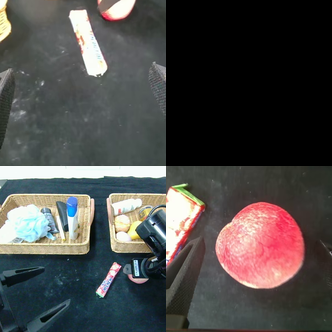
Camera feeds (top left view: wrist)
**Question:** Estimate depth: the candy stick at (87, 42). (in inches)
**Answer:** It's about 12.1 inches away.

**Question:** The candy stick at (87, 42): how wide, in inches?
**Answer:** 1.2 inches or so.

